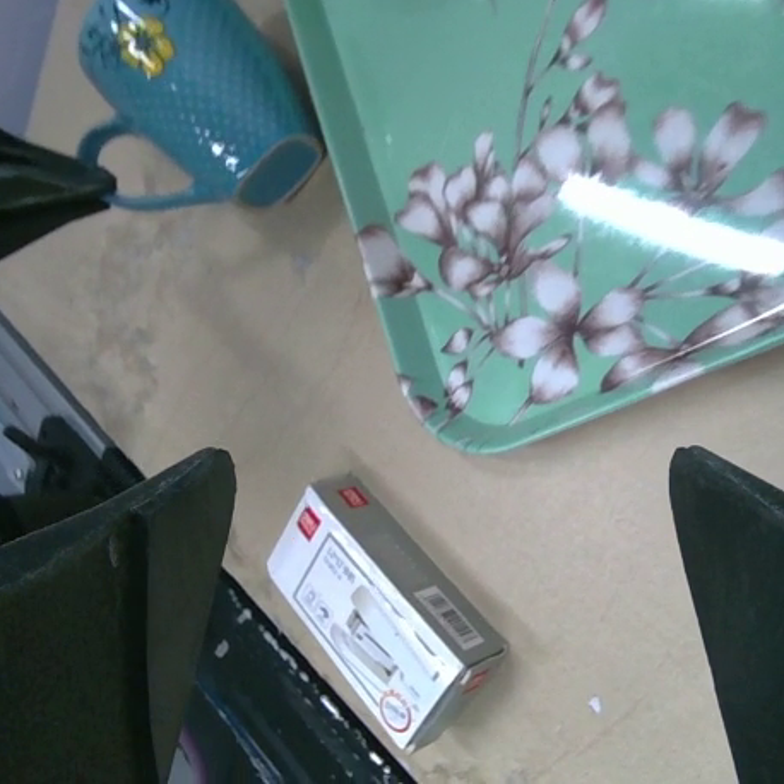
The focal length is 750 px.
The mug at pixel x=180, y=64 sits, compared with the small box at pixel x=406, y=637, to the left in the photo.
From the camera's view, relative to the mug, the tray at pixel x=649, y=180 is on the right.
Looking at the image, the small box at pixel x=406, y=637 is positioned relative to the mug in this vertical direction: down.
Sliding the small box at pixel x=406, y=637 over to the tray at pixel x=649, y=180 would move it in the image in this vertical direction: up.
